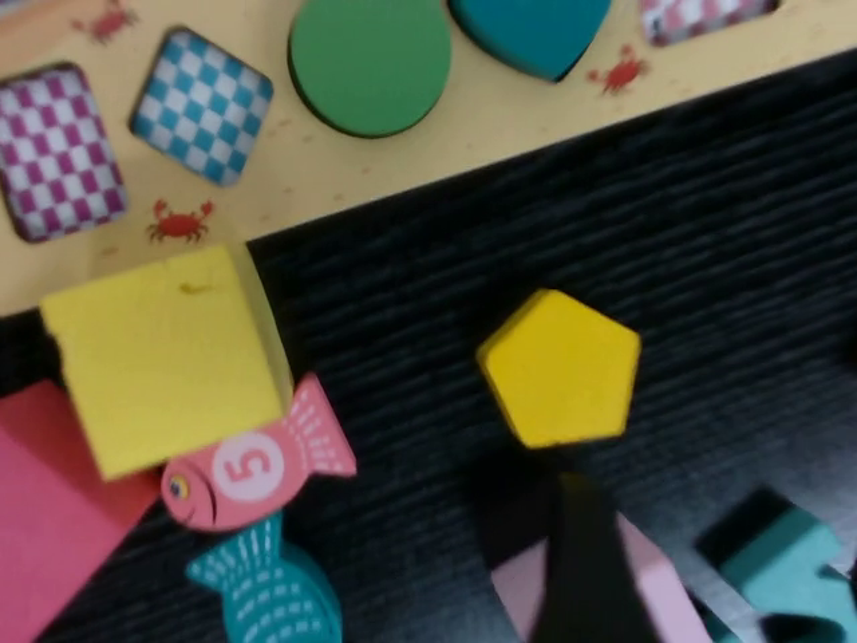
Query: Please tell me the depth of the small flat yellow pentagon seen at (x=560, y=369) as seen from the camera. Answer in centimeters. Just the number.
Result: 17.9
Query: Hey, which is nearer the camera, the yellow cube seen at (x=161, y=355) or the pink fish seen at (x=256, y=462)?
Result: yellow cube
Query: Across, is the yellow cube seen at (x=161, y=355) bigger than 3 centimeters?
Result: Yes.
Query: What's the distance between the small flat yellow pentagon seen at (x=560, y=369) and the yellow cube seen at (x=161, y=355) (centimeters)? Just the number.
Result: 8.3
